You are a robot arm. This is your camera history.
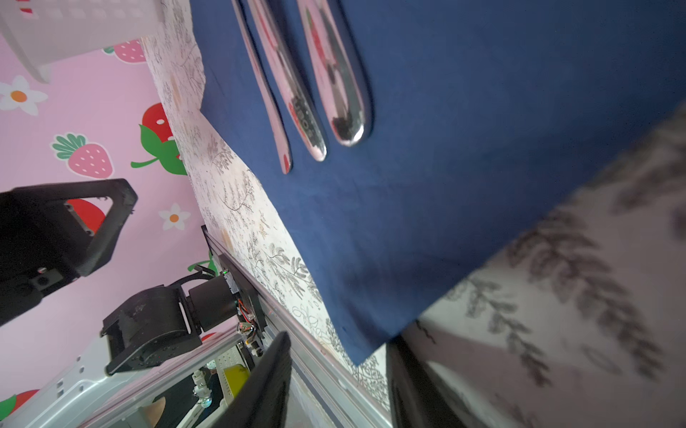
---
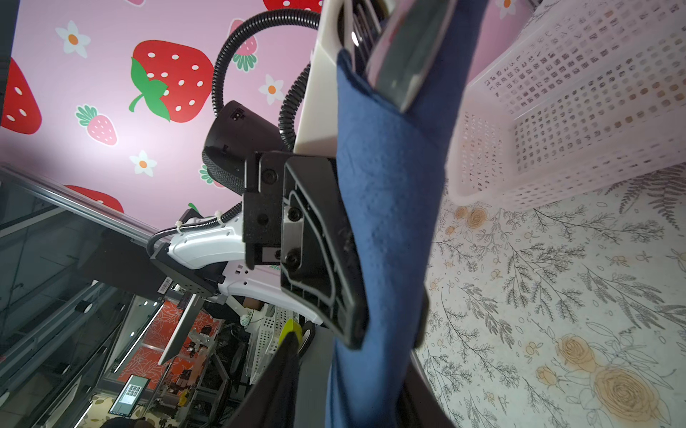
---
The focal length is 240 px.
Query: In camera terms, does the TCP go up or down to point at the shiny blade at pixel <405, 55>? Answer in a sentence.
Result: Shift up, then it points at the shiny blade at pixel <405, 55>.
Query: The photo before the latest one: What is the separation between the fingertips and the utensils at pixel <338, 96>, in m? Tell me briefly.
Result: 0.085 m.
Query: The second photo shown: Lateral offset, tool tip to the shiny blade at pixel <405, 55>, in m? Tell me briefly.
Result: 0.017 m right, more or less.
